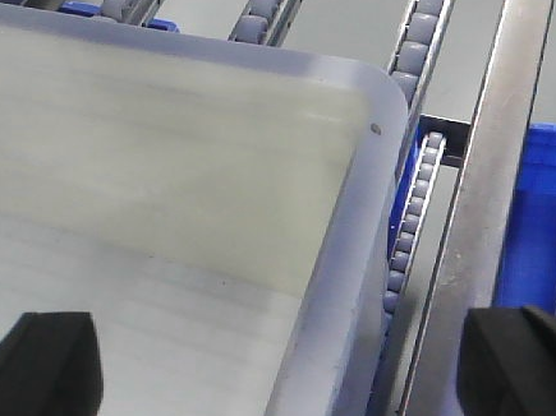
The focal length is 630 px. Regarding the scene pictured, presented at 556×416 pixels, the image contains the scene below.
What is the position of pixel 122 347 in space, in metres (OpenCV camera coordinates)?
(-0.107, 0.096, 0.435)

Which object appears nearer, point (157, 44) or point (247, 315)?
point (157, 44)

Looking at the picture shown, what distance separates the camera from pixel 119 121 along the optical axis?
0.33 meters

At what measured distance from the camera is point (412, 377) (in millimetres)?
372

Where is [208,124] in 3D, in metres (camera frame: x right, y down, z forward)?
(-0.034, -0.041, 0.308)

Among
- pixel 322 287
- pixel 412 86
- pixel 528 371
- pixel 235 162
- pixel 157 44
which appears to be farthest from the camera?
pixel 412 86

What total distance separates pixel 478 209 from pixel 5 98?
1.025 ft

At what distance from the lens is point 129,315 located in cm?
44.7

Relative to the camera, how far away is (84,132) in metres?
0.35

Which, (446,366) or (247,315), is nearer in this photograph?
(446,366)

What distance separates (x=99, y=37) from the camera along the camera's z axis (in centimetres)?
28.7

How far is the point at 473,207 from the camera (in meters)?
0.44

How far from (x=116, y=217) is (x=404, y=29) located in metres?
0.31

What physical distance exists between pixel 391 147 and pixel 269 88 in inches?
2.54

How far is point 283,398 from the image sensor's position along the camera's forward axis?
7.77 inches

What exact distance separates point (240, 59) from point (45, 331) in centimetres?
18.9

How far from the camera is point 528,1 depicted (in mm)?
540
